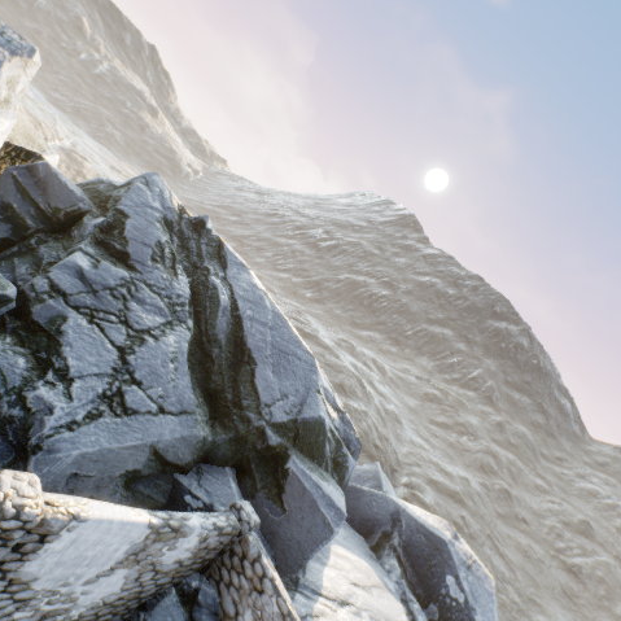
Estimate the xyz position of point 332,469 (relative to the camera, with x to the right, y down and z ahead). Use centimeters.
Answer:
(81, 616, 1682)

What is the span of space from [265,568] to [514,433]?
229ft

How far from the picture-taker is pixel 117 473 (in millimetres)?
9682

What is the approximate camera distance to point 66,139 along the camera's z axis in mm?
71807

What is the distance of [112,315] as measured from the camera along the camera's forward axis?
36.9 ft

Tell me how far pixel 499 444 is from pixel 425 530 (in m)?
53.5

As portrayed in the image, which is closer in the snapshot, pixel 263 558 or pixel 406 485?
pixel 263 558

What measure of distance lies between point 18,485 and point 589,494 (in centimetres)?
8009

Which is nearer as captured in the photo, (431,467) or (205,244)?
(205,244)

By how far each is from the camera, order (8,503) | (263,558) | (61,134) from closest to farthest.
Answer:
(8,503) → (263,558) → (61,134)

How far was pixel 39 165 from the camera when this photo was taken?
46.6ft

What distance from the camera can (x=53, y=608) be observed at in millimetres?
7409

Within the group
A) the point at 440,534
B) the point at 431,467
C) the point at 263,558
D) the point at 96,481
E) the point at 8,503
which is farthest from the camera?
the point at 431,467

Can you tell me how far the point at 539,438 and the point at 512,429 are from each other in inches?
341

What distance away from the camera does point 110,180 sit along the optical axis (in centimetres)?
1769

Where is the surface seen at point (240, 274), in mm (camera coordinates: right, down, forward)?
(-2758, -1462, 15994)

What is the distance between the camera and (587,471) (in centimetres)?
7565

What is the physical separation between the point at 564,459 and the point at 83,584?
278ft

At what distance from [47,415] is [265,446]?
6150 millimetres

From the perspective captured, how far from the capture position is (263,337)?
1501 cm

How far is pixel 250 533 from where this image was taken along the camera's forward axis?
10.3 m

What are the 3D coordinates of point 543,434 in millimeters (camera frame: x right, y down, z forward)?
(41168, 21681, 77634)
